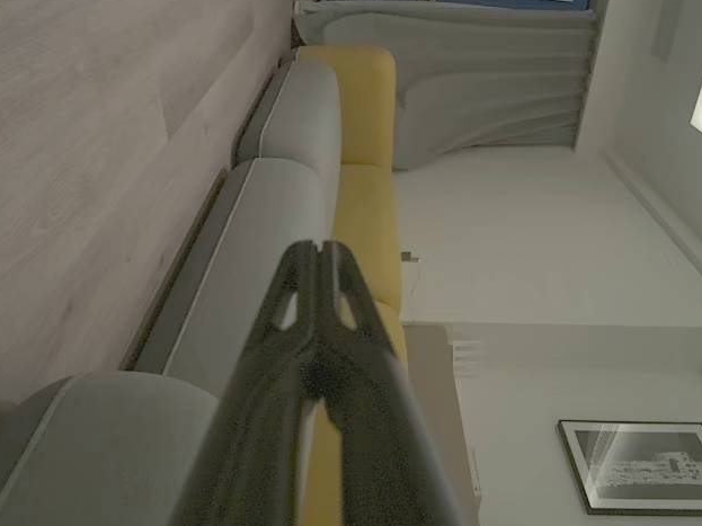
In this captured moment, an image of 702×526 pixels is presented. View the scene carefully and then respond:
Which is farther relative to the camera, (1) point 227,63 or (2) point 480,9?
(2) point 480,9

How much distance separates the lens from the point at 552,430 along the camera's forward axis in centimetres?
244.8

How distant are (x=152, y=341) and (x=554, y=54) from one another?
3517 millimetres

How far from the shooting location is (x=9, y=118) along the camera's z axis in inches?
28.80

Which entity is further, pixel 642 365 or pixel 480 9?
pixel 480 9

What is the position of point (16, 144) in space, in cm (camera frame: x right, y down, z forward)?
(-47.9, -16.8, 75.2)

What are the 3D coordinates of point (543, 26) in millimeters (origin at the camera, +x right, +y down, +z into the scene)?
(1307, -1603, 3596)

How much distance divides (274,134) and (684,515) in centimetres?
209.3

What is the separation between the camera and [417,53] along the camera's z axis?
11.793 ft

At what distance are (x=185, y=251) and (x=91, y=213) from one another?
0.54 m

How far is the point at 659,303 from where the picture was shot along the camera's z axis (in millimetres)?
2749

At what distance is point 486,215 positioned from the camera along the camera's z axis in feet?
11.00

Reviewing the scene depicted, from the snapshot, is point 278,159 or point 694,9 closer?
point 278,159

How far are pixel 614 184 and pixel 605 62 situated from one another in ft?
2.79

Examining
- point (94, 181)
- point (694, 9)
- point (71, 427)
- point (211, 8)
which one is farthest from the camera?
point (694, 9)

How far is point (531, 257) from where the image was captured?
3.01m

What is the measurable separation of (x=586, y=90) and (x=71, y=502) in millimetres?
4054

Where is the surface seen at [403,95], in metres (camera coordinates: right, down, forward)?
(0.362, -1.158, 3.700)

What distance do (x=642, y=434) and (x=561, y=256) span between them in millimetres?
956

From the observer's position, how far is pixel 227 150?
76.50 inches

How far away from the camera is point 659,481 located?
7.511 feet

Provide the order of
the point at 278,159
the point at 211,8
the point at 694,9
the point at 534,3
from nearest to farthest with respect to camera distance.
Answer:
the point at 211,8, the point at 278,159, the point at 694,9, the point at 534,3

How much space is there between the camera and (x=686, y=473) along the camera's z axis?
7.654 feet
